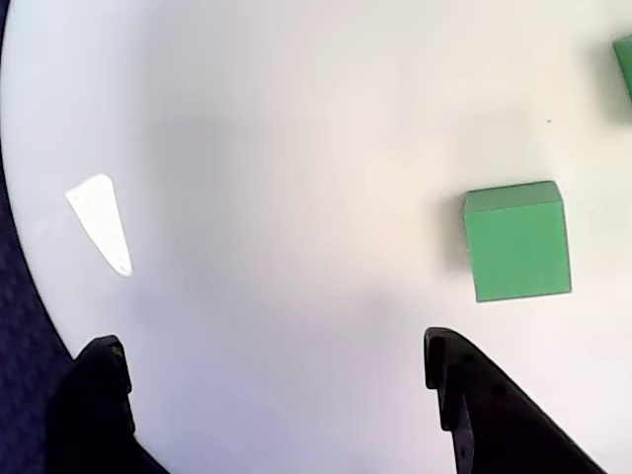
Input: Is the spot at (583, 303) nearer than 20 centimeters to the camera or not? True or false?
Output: True
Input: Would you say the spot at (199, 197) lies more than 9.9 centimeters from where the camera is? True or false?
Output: True
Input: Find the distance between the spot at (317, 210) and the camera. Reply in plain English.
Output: Measured from the camera, the spot at (317, 210) is 14.1 centimeters away.
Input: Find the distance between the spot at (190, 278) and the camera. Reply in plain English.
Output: Measured from the camera, the spot at (190, 278) is 15.6 centimeters away.
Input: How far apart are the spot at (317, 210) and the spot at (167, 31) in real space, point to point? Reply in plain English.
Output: The actual distance between the spot at (317, 210) and the spot at (167, 31) is close to 7.0 centimeters.
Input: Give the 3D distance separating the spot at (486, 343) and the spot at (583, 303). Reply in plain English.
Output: The straight-line distance between the spot at (486, 343) and the spot at (583, 303) is 2.8 centimeters.
